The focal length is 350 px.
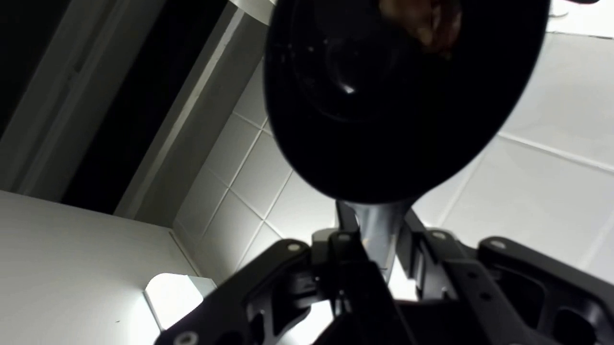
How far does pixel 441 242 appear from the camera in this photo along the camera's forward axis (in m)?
0.12

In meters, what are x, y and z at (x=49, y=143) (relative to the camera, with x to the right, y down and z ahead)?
(-0.863, -0.104, 1.168)

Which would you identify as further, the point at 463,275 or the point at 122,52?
the point at 122,52

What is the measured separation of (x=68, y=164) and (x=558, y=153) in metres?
1.36

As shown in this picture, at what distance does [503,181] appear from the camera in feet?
1.04

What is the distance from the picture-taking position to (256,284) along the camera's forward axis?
0.325 ft

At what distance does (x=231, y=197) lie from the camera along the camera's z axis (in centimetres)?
60.4

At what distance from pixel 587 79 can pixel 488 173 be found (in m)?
0.11

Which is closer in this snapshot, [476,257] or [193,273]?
[476,257]

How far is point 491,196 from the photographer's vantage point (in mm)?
322

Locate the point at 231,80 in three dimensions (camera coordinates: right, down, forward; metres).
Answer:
(-0.159, -0.194, 0.722)

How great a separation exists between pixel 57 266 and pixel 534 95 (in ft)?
1.68

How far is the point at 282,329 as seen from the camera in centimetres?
11.2

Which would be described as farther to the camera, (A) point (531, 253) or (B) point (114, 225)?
(B) point (114, 225)

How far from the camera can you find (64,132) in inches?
46.03

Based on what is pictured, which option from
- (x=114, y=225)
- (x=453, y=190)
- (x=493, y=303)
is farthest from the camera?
(x=114, y=225)

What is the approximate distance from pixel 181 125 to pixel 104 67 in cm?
68.8

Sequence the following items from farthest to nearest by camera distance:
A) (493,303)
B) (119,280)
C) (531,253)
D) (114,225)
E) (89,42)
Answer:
(89,42) > (114,225) > (119,280) > (531,253) > (493,303)

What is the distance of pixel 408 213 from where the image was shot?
14.4 centimetres

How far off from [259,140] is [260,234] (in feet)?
0.56

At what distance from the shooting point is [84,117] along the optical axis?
1172 mm

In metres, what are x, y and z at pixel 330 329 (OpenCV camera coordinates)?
(0.005, 0.038, 0.087)

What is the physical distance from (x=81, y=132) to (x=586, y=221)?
1347mm
